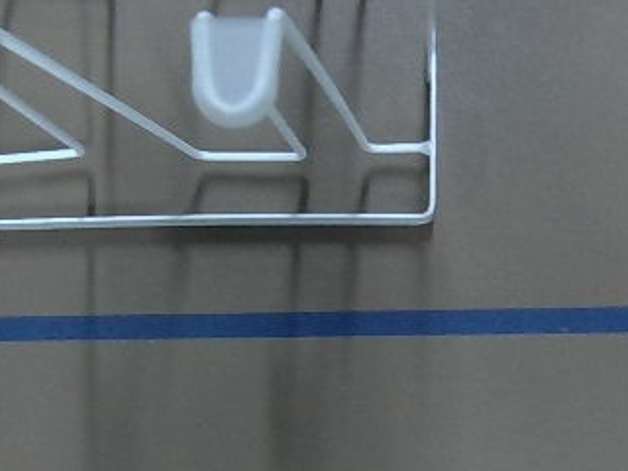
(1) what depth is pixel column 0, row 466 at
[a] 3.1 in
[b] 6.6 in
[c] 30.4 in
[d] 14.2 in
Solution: d
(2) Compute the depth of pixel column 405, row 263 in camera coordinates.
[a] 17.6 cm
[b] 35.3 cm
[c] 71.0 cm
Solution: b
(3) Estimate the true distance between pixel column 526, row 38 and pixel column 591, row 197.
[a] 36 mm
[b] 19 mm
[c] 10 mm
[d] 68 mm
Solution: d
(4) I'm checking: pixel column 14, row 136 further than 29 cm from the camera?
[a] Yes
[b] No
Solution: a
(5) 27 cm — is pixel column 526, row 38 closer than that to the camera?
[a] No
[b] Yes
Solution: a
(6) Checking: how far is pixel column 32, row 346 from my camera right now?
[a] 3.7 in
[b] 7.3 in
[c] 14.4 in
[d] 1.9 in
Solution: c
